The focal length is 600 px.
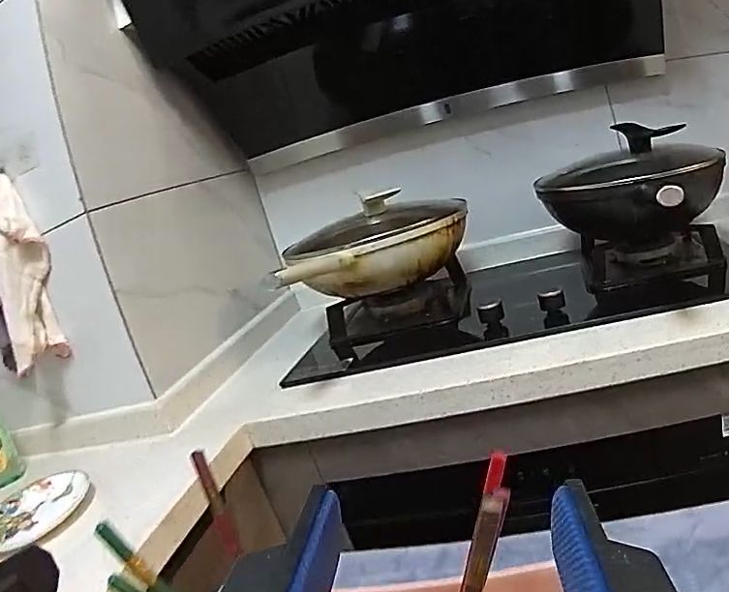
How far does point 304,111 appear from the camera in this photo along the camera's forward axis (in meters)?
1.177

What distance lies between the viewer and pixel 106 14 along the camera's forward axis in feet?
2.971

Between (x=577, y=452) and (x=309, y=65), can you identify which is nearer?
(x=577, y=452)

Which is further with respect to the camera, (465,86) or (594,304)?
(465,86)

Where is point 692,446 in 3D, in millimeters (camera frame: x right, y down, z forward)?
(428, 193, 684)

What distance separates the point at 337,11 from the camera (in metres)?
0.971

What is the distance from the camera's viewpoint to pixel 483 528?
0.252 meters

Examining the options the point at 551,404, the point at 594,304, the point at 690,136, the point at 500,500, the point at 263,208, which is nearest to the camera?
the point at 500,500

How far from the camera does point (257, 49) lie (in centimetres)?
104.8

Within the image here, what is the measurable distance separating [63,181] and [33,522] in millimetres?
480

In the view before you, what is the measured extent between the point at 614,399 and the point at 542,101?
70.3 cm

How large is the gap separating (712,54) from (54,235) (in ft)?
4.142

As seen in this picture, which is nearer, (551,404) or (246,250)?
(551,404)

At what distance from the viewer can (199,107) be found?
3.833ft

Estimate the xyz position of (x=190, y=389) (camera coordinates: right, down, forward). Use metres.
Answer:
(-0.287, 0.146, 0.943)

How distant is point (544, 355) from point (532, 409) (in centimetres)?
7.0

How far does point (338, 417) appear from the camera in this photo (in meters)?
0.783

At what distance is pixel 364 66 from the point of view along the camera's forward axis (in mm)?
1098

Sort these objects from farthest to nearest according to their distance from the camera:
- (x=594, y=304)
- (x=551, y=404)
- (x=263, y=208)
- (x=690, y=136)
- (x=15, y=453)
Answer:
(x=263, y=208), (x=690, y=136), (x=15, y=453), (x=594, y=304), (x=551, y=404)

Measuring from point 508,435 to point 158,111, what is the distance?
825mm

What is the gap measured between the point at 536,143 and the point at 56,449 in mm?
1097

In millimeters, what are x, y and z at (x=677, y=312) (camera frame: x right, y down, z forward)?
(411, 17, 718)

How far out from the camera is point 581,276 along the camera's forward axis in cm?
97.1
